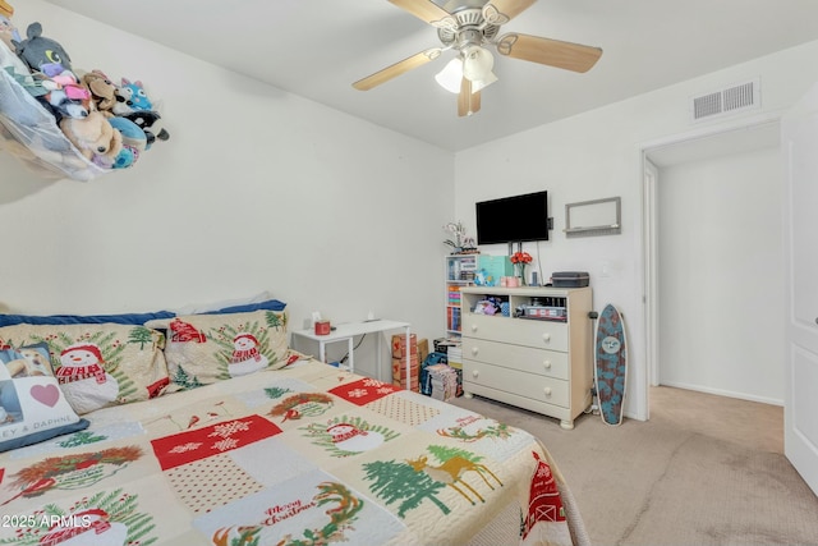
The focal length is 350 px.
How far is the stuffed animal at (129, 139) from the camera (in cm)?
154.2
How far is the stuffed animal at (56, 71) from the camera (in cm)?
115.9
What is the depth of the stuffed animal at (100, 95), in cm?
148.3
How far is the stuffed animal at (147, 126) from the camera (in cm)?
164.7
